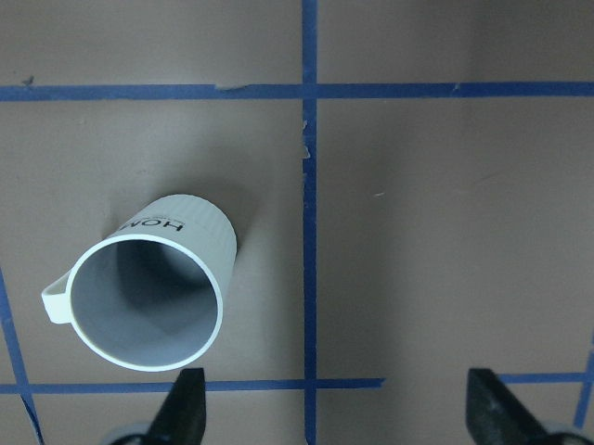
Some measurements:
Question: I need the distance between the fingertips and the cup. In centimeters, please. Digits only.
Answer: 18.5

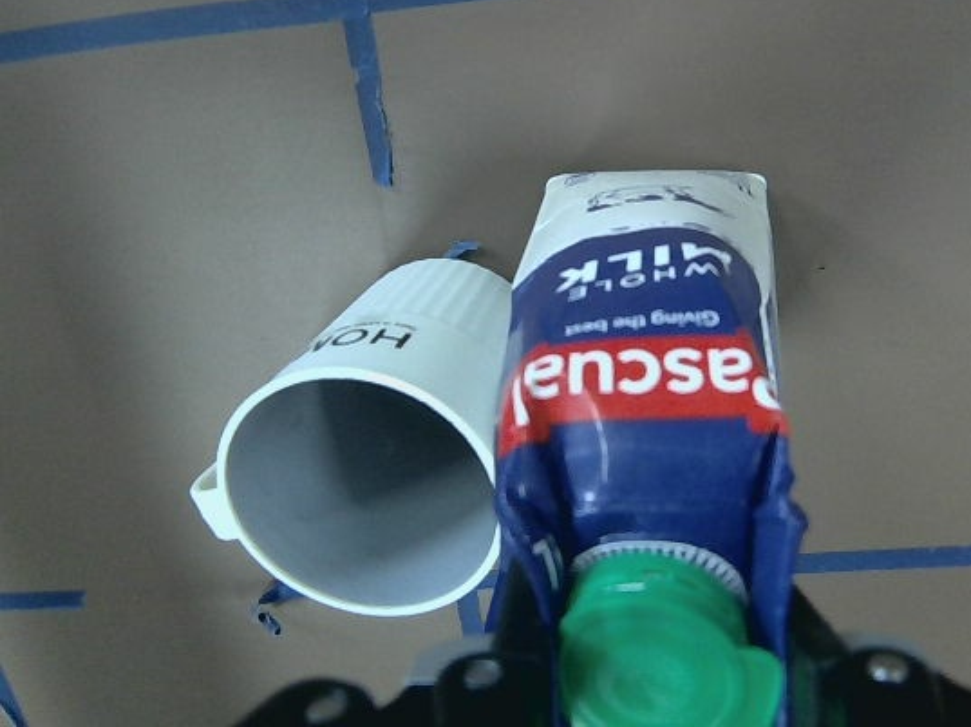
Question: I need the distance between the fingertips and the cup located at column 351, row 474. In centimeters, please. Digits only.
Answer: 15.4

